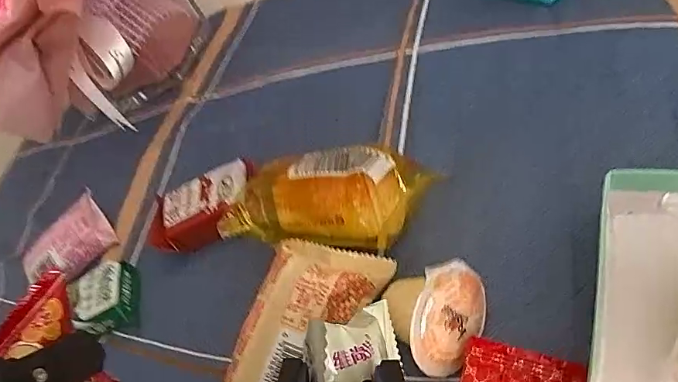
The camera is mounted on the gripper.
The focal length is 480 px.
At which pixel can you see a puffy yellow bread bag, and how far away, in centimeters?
(334, 197), 23.0cm
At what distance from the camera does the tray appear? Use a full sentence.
The tray has a depth from the camera of 16.3cm.
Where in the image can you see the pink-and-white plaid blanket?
I can't see the pink-and-white plaid blanket here.
